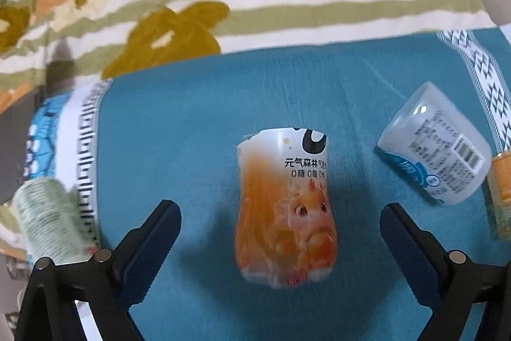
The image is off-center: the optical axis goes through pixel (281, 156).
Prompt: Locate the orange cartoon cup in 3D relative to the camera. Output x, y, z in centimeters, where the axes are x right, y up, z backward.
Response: (0.3, -5.0, -11.6)

